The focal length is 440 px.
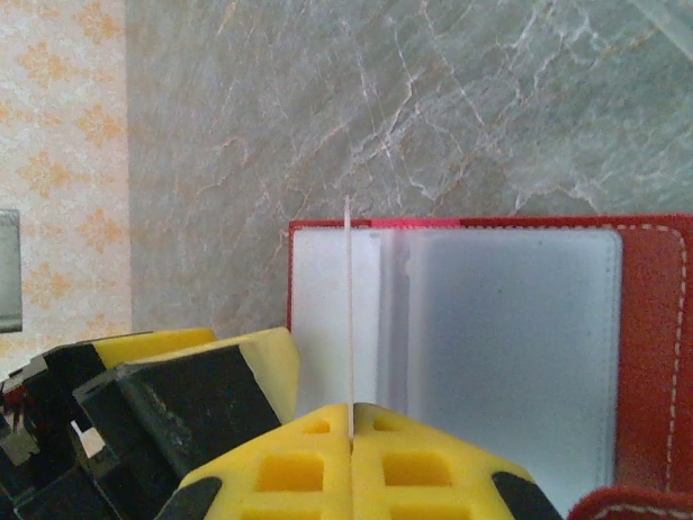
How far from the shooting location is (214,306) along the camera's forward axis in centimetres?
31.3

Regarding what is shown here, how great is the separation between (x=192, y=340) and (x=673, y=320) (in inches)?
8.98

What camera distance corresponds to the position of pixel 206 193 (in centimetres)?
32.3

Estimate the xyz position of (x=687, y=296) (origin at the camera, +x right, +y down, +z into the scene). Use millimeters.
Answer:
(63, 7, 80)

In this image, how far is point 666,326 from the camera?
81 millimetres

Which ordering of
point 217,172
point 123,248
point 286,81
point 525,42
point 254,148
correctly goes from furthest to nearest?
1. point 123,248
2. point 217,172
3. point 254,148
4. point 286,81
5. point 525,42

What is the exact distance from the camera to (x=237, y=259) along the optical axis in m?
0.274

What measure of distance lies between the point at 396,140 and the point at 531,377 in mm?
91

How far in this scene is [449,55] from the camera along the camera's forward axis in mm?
133

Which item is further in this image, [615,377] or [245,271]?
[245,271]

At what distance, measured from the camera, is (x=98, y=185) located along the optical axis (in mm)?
596

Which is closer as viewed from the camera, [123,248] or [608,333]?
[608,333]

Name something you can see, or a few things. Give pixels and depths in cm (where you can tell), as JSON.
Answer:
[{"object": "card holder", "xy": [494, 330], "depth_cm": 10.8}, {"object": "thin pale credit card", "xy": [349, 285]}]

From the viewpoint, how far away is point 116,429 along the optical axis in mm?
124

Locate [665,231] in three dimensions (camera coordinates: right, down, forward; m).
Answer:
(0.061, -0.006, 0.083)

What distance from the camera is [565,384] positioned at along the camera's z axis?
0.310 ft

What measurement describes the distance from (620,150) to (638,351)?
1.69 inches

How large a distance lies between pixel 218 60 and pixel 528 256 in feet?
0.891
